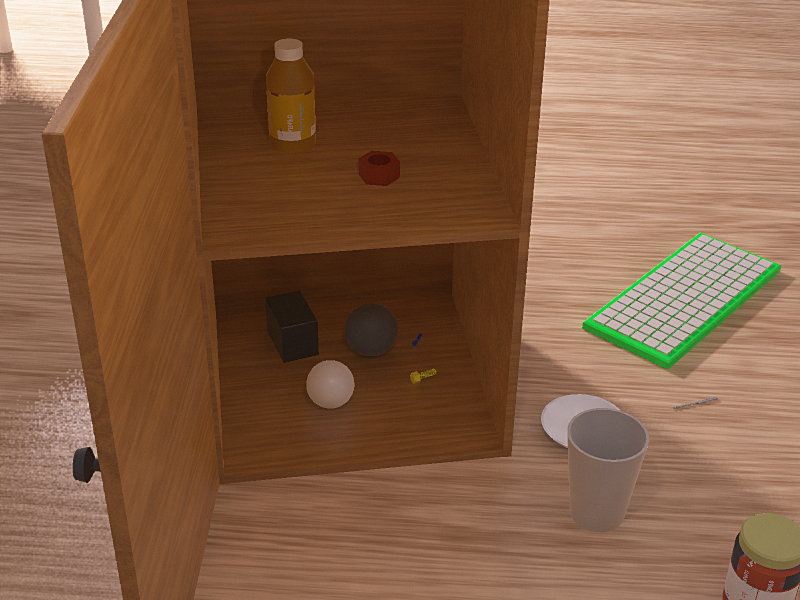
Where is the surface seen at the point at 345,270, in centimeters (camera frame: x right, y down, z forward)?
(-7.1, -3.9, 160.2)

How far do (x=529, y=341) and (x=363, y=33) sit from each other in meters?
0.45

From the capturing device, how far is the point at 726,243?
1.76 metres

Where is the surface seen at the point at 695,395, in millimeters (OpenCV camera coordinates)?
(362, 117, 1497)

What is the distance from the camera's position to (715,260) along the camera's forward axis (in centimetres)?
171.6

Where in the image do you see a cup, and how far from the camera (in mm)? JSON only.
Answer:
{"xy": [599, 477], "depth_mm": 1250}

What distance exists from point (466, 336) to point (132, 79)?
29.30 inches

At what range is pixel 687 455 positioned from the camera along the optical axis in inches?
55.41

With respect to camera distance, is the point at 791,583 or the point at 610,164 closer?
the point at 791,583

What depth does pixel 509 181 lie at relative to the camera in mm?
1257

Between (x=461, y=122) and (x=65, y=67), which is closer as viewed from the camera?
(x=461, y=122)

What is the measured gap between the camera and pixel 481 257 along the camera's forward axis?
1432mm

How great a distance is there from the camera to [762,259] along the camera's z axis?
1.72 metres

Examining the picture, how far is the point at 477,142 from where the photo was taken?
1379 mm

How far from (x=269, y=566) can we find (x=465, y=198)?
0.43 meters

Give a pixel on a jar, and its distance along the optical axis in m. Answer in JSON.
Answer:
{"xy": [765, 560], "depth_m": 1.147}

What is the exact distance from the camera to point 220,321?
159.5 cm

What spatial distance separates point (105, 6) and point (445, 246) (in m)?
1.24

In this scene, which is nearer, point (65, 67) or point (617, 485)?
point (617, 485)
